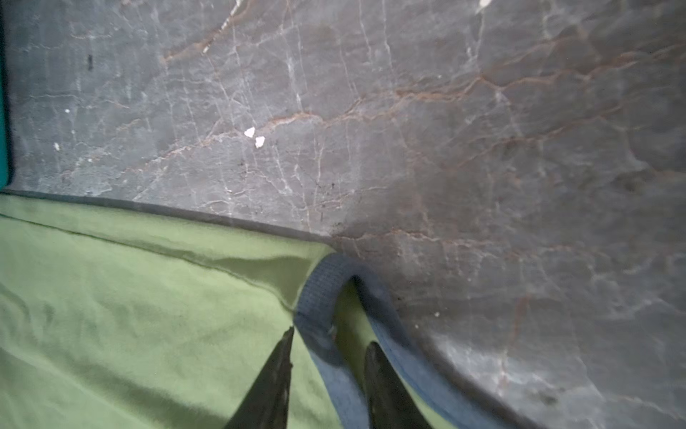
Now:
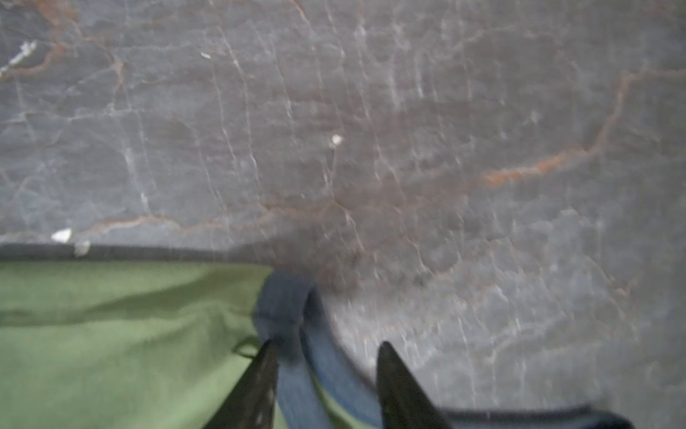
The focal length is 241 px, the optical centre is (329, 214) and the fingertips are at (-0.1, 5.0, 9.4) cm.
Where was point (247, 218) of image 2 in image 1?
[379, 107]
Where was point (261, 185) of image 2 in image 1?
[394, 71]
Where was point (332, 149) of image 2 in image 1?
[479, 14]
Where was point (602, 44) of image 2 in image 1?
out of view
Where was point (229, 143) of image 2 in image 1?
[365, 35]
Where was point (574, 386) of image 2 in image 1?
out of view
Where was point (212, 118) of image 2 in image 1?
[352, 15]
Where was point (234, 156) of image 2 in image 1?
[370, 46]
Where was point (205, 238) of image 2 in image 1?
[342, 129]
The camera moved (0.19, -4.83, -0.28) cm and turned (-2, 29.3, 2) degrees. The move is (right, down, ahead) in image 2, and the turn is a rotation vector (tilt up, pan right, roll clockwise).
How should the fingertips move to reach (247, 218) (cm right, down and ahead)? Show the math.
In image 1: (379, 107)
Lens distortion: small
Without the rotation = (379, 107) rotated by (2, -29.3, -2) degrees = (248, 94)
Disparity in y = 94 - 218 = -124 px
Pixels from centre = 94 - 214 = -120 px
Depth = (focal length × move down - pixels from centre × move ahead) / disparity = (241 × (-4.83) - (-120) × (-0.28)) / (-124) = (-1164.03 - 33.6) / (-124) = -1197.63 / (-124) = 9.7 cm
Right of the camera = (x - centre x) × depth / focal length = (247 - 329) × 9.7 / 241 = -3.3 cm
Down from the camera = (y - centre y) × depth / focal length = (218 - 214) × 9.7 / 241 = 0.2 cm
From the fingertips = (right, down, depth) - fingertips = (-3.3, 0.2, 9.7) - (-0.1, 5.0, 9.4) = (-3.2, -4.8, 0.3) cm
Would closing now pinch that exact spot? no
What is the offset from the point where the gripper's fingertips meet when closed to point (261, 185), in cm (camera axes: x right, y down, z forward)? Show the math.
In image 1: (394, 71)
Lens distortion: small
Without the rotation = (394, 71) rotated by (2, -29.3, -2) degrees = (263, 59)
Disparity in y = 59 - 185 = -126 px
Pixels from centre = 59 - 214 = -155 px
Depth = (focal length × move down - pixels from centre × move ahead) / disparity = (241 × (-4.83) - (-155) × (-0.28)) / (-126) = (-1164.03 - 43.4) / (-126) = -1207.43 / (-126) = 9.6 cm
Right of the camera = (x - centre x) × depth / focal length = (261 - 329) × 9.6 / 241 = -2.7 cm
Down from the camera = (y - centre y) × depth / focal length = (185 - 214) × 9.6 / 241 = -1.2 cm
From the fingertips = (right, down, depth) - fingertips = (-2.7, -1.2, 9.6) - (-0.1, 5.0, 9.4) = (-2.6, -6.2, 0.2) cm
Would closing now pinch that exact spot? no
